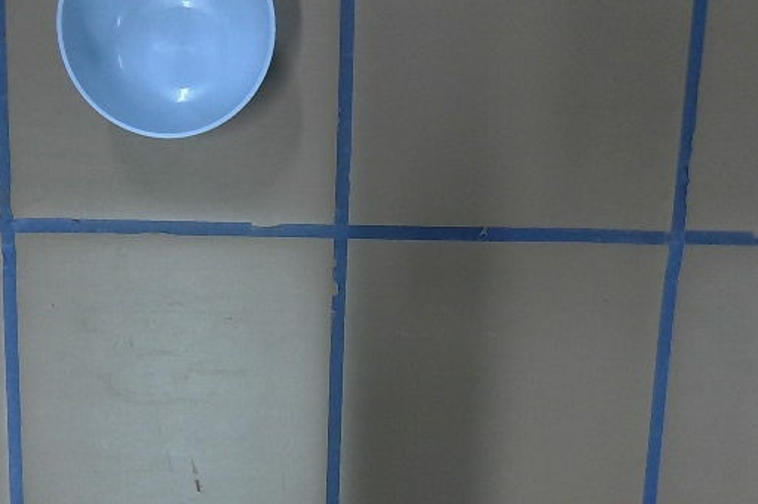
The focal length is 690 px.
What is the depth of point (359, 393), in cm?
51.4
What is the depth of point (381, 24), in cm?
47.7
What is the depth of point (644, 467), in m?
0.520
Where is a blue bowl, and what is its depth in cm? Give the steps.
Position in the image: (165, 42)
Endpoints: (60, 49), (273, 49)
Span in pixels = 273 - 60 = 213 px
Physical span ≈ 13.3 cm
Depth = focal length * physical span / span in pixels = 690 * 13.3 / 213 = 43.1 cm
